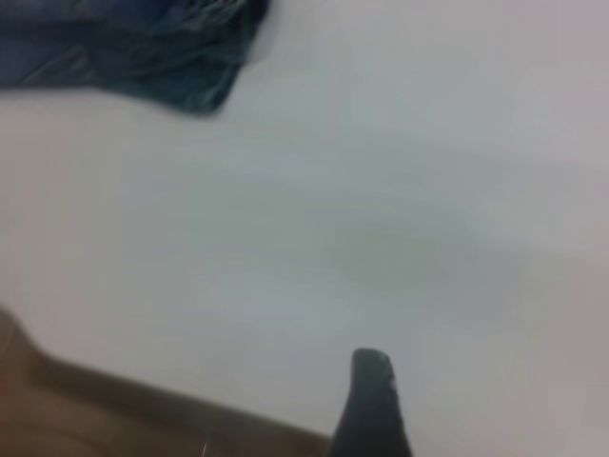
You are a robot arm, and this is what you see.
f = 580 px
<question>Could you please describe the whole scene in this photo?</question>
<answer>The photo is a blurry view of a pale, mostly bare surface, with dark blue, fabric-like material at the top left. A dark, rounded object pokes in at the bottom edge, and a brown area is visible in the lower left corner.</answer>
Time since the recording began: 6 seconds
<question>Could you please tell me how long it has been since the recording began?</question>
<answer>6 seconds</answer>
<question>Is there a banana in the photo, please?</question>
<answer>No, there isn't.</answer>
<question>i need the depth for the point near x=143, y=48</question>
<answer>454 mm</answer>
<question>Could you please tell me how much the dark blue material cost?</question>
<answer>Sorry, I can't tell its price from the photo.</answer>
